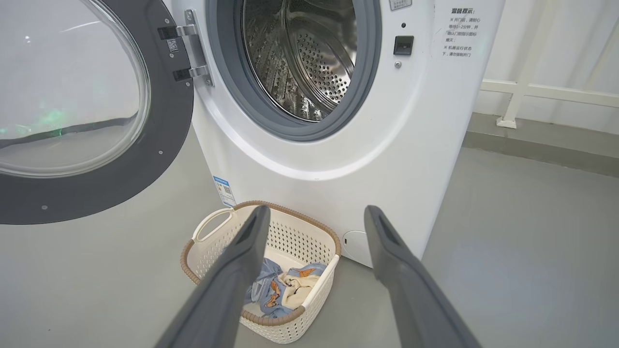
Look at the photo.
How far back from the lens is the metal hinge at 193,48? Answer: The depth of the metal hinge at 193,48 is 17.7 in.
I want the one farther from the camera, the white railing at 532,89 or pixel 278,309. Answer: Of the pair the white railing at 532,89 and pixel 278,309, the one farther out is the white railing at 532,89.
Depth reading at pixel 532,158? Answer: The camera is separated from pixel 532,158 by 33.9 in.
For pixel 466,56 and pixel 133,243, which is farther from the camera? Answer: Depth comparison of pixel 466,56 and pixel 133,243: the farther is pixel 133,243.
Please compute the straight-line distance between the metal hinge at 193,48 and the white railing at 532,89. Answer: The metal hinge at 193,48 and the white railing at 532,89 are 44.3 in apart.
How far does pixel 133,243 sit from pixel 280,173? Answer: The actual distance between pixel 280,173 and pixel 133,243 is close to 19.3 in.
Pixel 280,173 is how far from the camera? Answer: From the lens, pixel 280,173 is about 20.3 in away.
